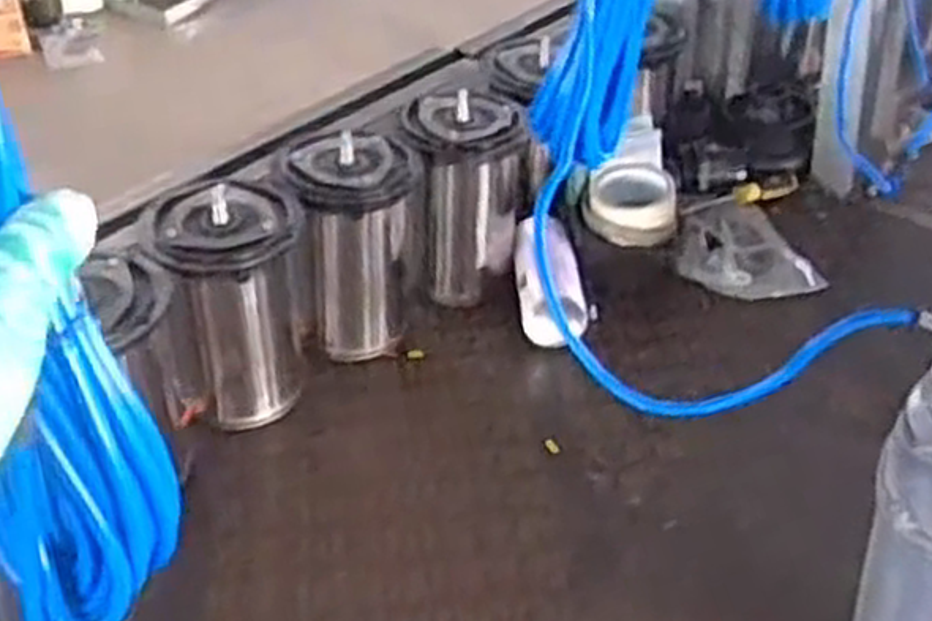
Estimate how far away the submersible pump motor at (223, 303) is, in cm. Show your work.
Edges: (205, 182), (286, 416)
Physical span ≈ 23.4 cm
Span in pixels = √((286 − 205)² + (416 − 182)²) = 248 px
Focal length ≈ 1190 px
Distance = focal length × physical span / span in pixels = 1190 × 23.4 / 248 = 112.3 cm
